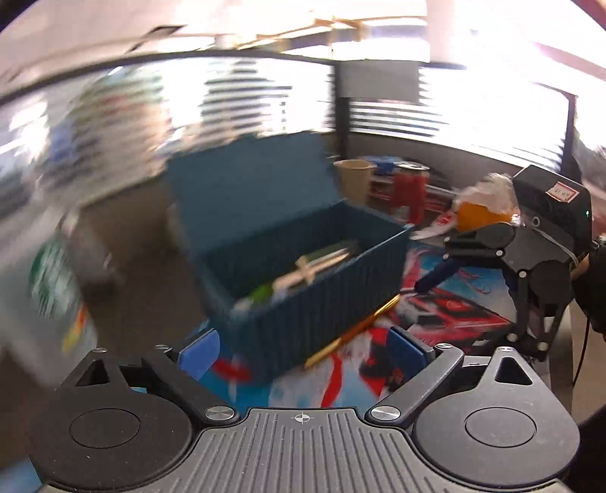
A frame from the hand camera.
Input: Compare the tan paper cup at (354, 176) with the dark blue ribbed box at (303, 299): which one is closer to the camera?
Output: Going with the dark blue ribbed box.
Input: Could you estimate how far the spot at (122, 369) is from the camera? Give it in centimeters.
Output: It's about 7.7cm away.
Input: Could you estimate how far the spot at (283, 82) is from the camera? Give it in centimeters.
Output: Roughly 57.6cm.
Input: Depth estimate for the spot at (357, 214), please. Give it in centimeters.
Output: It's roughly 35.7cm from the lens.
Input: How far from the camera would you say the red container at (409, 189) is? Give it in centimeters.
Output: Somewhere near 47.5cm.
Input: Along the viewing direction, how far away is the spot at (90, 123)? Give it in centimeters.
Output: Around 30.8cm.
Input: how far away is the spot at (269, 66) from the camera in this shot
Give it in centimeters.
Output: 52.8cm, roughly.
